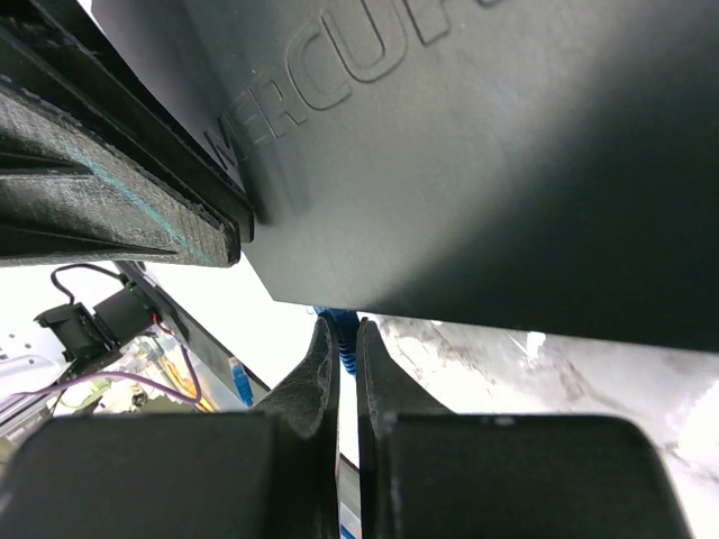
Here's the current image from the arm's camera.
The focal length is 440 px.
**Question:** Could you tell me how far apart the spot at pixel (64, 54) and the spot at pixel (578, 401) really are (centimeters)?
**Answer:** roughly 14.1 centimetres

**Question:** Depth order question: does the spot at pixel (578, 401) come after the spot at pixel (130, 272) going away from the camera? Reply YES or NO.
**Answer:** NO

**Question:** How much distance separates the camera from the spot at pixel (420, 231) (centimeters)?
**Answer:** It's roughly 7.6 centimetres from the lens.

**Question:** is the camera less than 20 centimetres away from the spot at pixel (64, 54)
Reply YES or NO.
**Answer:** YES

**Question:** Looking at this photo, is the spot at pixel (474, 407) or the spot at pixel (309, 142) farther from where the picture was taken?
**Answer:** My answer is the spot at pixel (474, 407).

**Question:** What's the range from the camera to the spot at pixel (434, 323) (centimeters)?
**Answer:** Roughly 13.5 centimetres.

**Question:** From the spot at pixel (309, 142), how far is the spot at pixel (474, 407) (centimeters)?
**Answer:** About 10.5 centimetres, straight-line.

